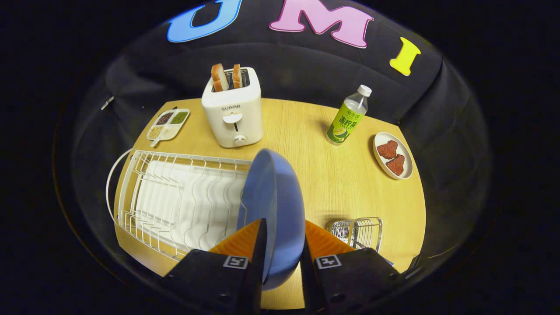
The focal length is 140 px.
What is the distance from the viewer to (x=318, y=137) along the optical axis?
403mm

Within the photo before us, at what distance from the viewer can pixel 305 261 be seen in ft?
0.245

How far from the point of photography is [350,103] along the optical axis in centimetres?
27.3

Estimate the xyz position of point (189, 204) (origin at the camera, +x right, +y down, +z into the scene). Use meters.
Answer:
(-0.211, 0.107, 0.257)

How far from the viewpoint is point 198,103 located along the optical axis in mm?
437

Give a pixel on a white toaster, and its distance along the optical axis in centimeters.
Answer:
[232, 111], 23.8 centimeters

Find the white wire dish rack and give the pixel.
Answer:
(175, 201)

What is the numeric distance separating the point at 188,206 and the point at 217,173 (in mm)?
113

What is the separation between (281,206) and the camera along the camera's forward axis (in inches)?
3.86

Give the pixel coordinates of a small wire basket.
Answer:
[356, 232]

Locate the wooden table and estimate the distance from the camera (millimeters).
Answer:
[345, 179], 342 millimeters

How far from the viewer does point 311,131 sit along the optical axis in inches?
16.30

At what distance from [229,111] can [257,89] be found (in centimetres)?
7.6

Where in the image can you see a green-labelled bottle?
(348, 115)

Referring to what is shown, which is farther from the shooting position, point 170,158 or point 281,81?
point 281,81

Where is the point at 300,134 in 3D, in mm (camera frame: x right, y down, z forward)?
(47, -93, 401)

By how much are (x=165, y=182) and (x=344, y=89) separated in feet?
2.389

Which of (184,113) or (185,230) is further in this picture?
(184,113)

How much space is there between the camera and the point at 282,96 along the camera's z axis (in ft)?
1.740

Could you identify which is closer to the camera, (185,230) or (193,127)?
(185,230)

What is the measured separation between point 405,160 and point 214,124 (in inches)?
24.56

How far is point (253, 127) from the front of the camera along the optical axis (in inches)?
11.85

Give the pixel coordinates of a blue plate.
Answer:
(273, 197)
